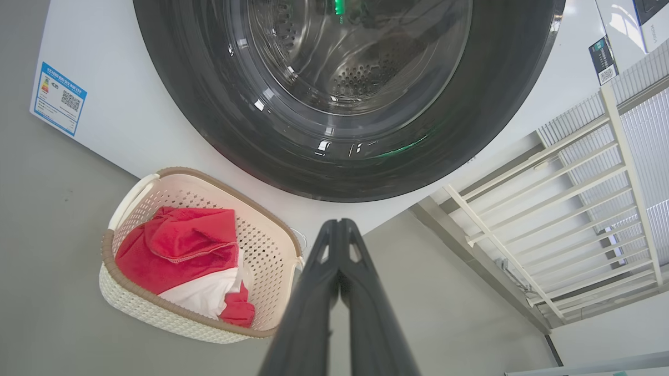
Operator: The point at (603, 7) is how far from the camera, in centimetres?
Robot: Maybe 27.1 centimetres.
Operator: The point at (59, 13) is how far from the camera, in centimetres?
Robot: Maybe 34.9 centimetres.
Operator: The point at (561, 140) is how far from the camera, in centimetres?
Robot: Maybe 126.3 centimetres.
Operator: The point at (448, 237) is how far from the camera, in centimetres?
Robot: Maybe 153.7 centimetres.
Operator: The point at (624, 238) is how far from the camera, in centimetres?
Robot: Maybe 152.9 centimetres.
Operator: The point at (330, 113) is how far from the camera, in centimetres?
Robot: Maybe 43.7 centimetres.
